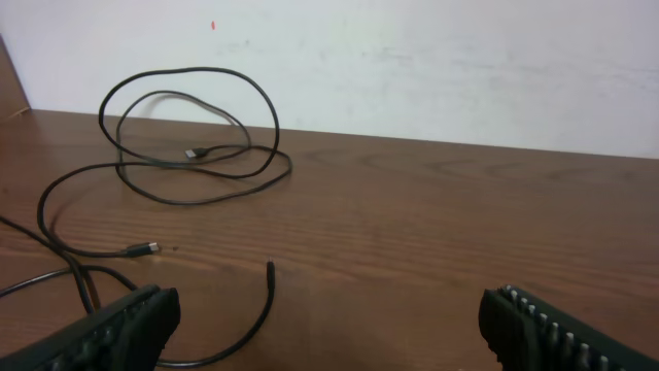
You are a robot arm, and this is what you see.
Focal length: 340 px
viewer distance to the white wall at column 412, row 62: 549 mm.
viewer distance to pixel column 430, row 275: 331 mm.
viewer distance to pixel column 94, row 128: 560 mm.
viewer distance to pixel column 246, row 27: 529 mm.
viewer distance to pixel column 518, row 325: 76 mm.
